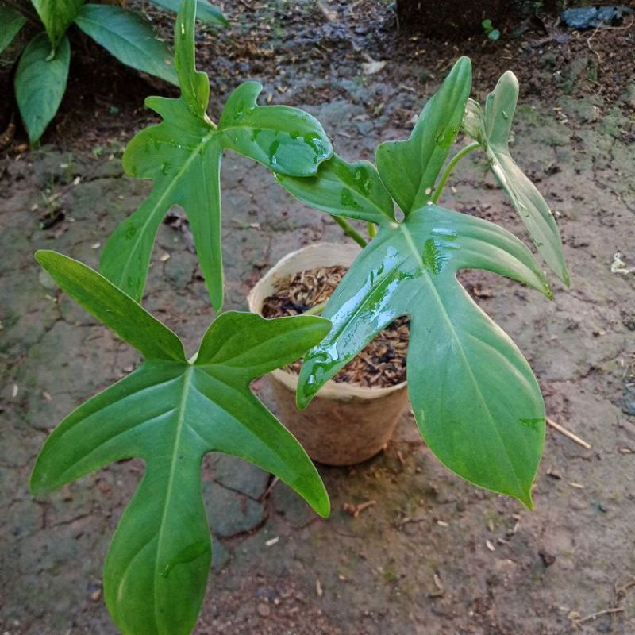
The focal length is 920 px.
* **farther item, the pot rim vs the potted plant at pixel x=428, y=290:** pot rim
* **distance camera to the green leaf at pixel x=445, y=342 (inches):** 26.0
* **the pot rim width (inches):** 6.0
* **width of the green leaf at pixel x=445, y=342 (inches):** 8.9
